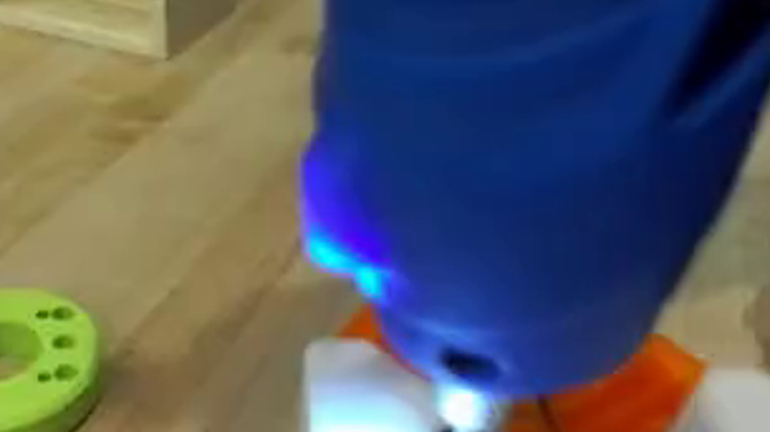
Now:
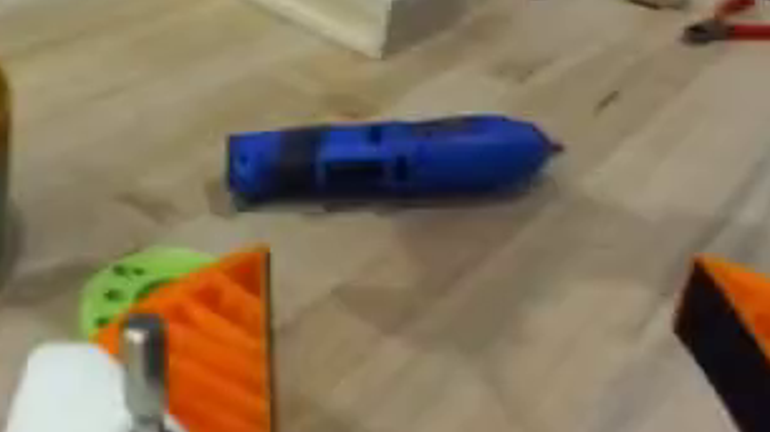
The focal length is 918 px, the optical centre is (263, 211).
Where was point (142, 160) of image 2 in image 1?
out of view
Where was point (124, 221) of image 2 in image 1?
out of view
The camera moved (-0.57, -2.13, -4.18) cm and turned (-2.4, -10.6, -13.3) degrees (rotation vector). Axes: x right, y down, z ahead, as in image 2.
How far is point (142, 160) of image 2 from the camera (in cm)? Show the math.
In image 1: out of view, so can't triangulate
Depth ≈ 57.0 cm
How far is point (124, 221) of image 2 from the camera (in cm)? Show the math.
In image 1: out of view, so can't triangulate
Depth ≈ 52.1 cm
